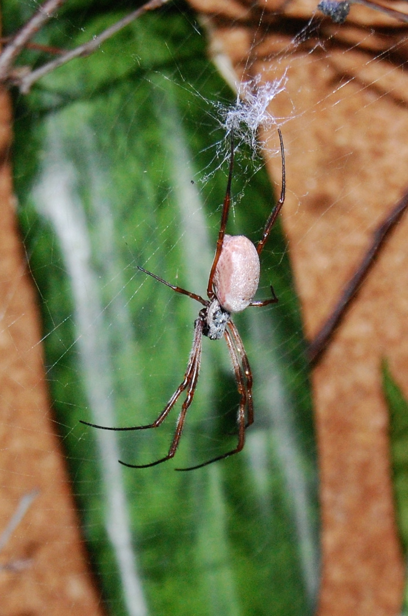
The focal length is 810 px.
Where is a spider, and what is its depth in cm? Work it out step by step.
Pixel: (218, 320)
Endpoints: (179, 468), (277, 130)
Size in the image = sqrt((277 - 179)**2 + (468 - 130)**2) = 352 px
Real size ~ 9.0 cm
Depth = focal length * real size / size in the image = 810 * 9.0 / 352 = 20.7 cm
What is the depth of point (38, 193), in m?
0.181
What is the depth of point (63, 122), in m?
0.185
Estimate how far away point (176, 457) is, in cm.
21.0
